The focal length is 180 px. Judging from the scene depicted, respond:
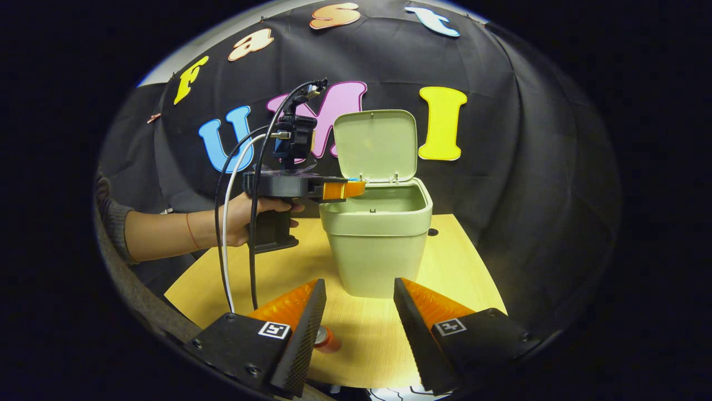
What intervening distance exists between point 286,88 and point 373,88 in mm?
299

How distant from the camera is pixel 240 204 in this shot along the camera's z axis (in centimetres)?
17.5

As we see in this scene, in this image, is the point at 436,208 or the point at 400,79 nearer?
the point at 400,79

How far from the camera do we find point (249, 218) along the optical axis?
0.18 meters

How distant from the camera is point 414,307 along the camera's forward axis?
9.6 cm

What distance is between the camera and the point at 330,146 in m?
0.58

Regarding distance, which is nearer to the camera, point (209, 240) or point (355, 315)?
point (209, 240)

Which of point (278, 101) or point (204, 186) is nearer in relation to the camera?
point (278, 101)

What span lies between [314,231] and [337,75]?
26.77 inches

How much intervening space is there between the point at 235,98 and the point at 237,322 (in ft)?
2.64

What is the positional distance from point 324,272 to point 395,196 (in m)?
0.32

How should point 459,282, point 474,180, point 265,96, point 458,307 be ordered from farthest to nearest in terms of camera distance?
point 474,180
point 265,96
point 459,282
point 458,307

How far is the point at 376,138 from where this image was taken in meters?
0.39

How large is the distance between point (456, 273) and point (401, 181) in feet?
1.09

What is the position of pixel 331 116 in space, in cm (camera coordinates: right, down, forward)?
(-8.1, -33.5, 51.2)

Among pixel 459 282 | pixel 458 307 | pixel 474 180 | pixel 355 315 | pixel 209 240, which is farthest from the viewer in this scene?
pixel 474 180

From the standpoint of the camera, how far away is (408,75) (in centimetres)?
39.8

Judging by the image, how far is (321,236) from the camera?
27.13 inches

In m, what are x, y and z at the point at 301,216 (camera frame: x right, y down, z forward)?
(-0.268, 0.053, 0.854)

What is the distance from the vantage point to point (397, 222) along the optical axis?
265mm

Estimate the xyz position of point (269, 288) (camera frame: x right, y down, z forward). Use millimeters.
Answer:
(-252, 266, 428)

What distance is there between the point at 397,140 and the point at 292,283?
0.51 metres

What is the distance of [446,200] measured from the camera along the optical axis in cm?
66.9
